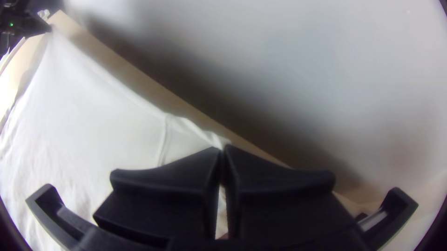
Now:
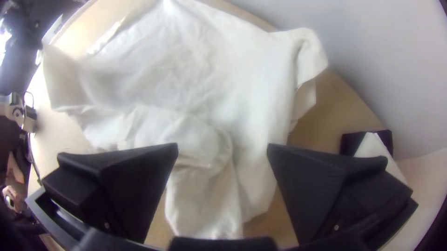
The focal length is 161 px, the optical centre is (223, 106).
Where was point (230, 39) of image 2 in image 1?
[89, 119]
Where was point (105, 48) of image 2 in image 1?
out of view
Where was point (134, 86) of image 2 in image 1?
out of view
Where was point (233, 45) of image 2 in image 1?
[89, 131]
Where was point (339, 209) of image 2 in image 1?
on the gripper
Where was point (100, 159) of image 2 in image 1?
on the gripper
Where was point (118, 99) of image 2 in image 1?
out of view
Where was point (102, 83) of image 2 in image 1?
out of view
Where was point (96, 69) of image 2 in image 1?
out of view
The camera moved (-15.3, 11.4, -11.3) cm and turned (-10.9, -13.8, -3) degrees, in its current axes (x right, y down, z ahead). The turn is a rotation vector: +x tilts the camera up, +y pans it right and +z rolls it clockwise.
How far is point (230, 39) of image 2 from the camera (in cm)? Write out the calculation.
Match in image 1: (89, 119)
Lens distortion: too large to triangulate
Depth ~ 31.0 cm
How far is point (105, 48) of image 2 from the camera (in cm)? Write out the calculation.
Match in image 1: out of view, so can't triangulate
Depth ~ 30.1 cm
